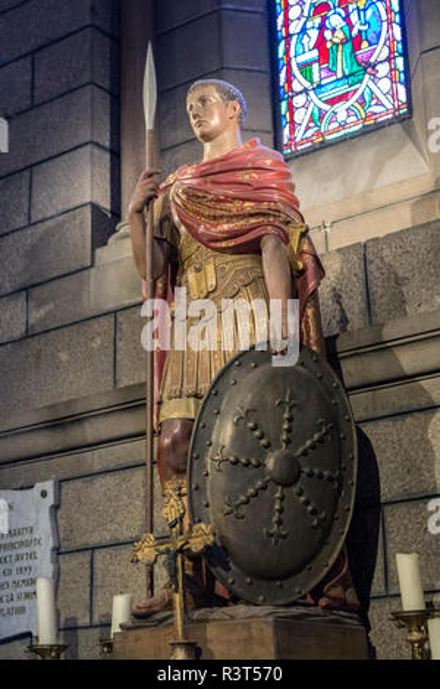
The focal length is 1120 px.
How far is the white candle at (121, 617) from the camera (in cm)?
496.1
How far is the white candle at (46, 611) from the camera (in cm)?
482.0
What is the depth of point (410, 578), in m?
4.31
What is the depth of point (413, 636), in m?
4.24
